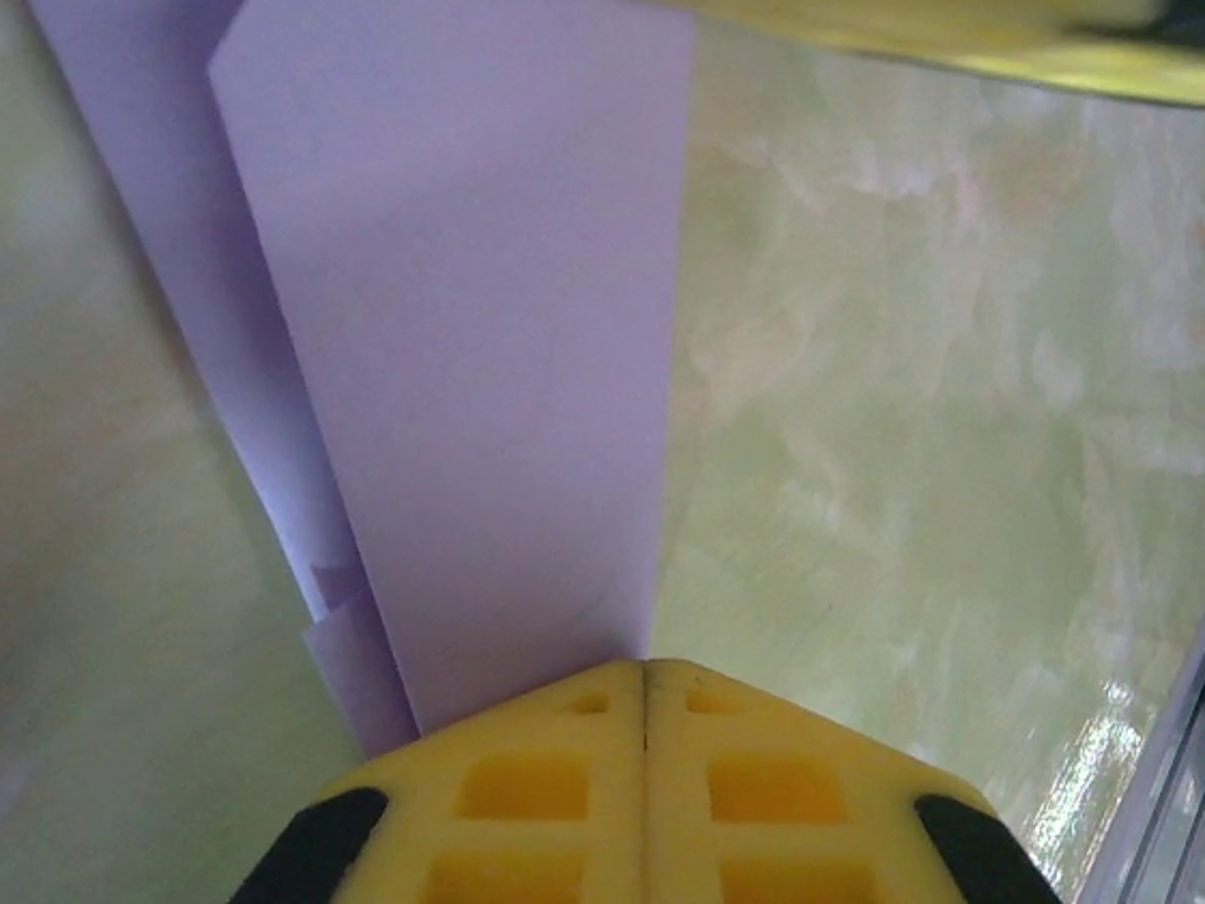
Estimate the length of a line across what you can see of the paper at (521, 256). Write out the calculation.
True span ≈ 3.6 cm
Endpoints: (291, 328), (678, 207)
Span in pixels = √((678 − 291)² + (328 − 207)²) = 405 px
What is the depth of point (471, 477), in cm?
7.4
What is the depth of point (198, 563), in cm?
6.7
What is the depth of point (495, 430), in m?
0.074
